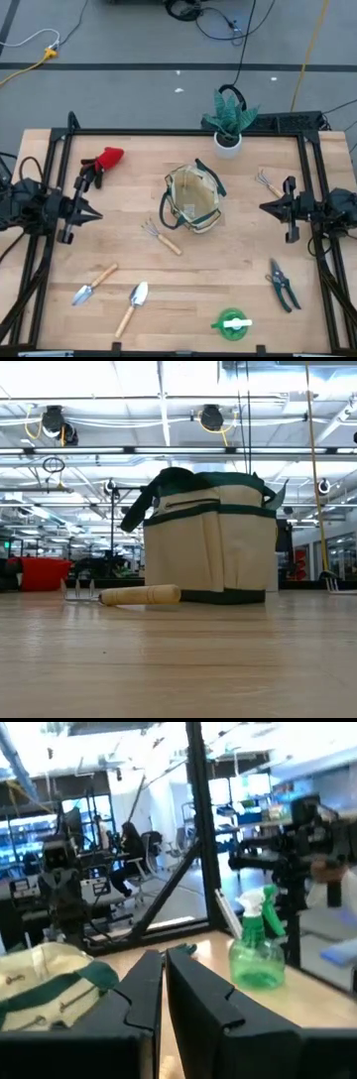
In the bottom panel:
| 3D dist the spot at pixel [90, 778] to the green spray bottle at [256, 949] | 4.84 m |
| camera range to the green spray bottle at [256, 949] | 0.53 m |
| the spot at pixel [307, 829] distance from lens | 0.94 m |
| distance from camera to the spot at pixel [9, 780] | 4.47 m |
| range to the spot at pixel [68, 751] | 4.54 m |
